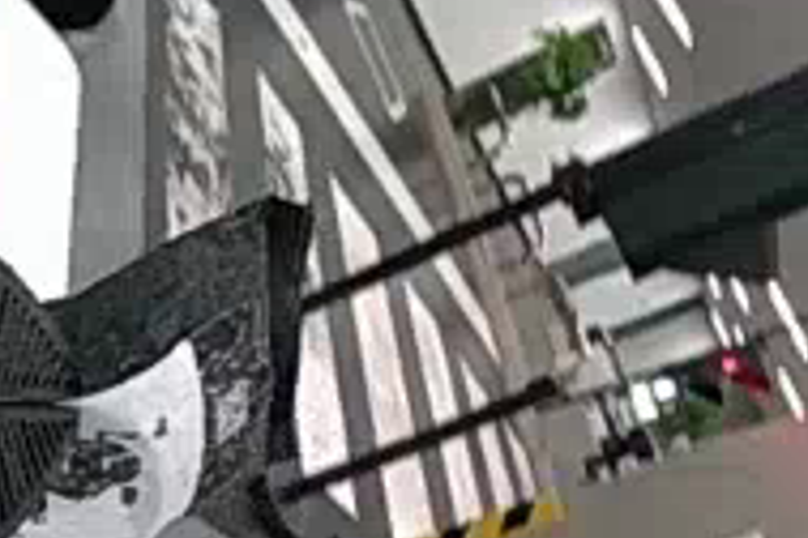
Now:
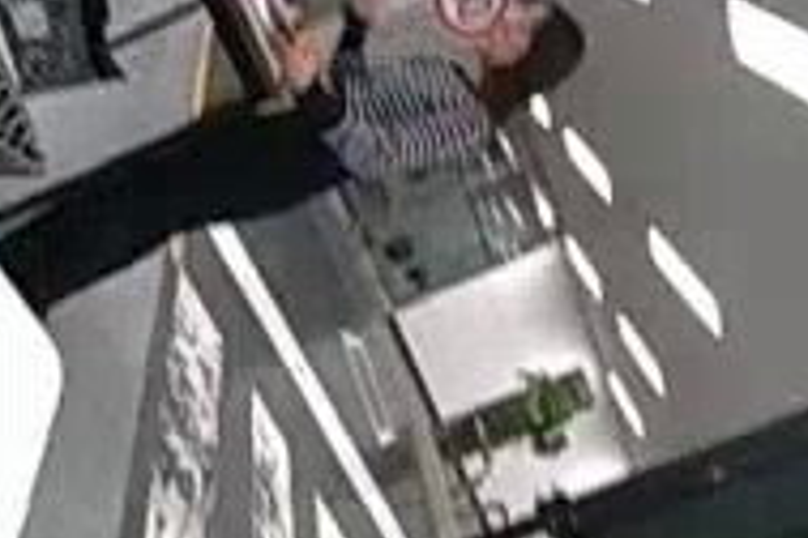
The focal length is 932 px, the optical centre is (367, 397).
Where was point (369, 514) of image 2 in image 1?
[386, 194]
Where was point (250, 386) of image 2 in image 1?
[253, 66]
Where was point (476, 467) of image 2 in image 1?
[493, 138]
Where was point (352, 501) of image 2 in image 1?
[369, 182]
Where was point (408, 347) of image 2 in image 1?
[415, 11]
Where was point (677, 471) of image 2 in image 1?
[698, 129]
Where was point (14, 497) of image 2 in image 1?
[61, 198]
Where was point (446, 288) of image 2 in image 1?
out of view
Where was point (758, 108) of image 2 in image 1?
out of view
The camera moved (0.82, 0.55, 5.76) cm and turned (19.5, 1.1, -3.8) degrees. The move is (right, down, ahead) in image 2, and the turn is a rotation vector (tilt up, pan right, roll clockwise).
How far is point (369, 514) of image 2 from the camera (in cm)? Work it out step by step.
Same point in image 1: (386, 194)
Lens distortion: small
With the camera's turn undone = (386, 194) rotated by (-19.5, -1.1, 3.8) degrees = (370, 516)
Parallax in y = 516 − 514 = 2 px, too small to triangulate
Depth by eye ≈ 610.8 cm
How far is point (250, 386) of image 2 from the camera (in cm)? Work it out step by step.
Same point in image 1: (253, 66)
Lens distortion: small
With the camera's turn undone = (253, 66) rotated by (-19.5, -1.1, 3.8) degrees = (253, 389)
Parallax in x = 253 − 250 = 3 px, too small to triangulate
Depth by eye ≈ 460.9 cm
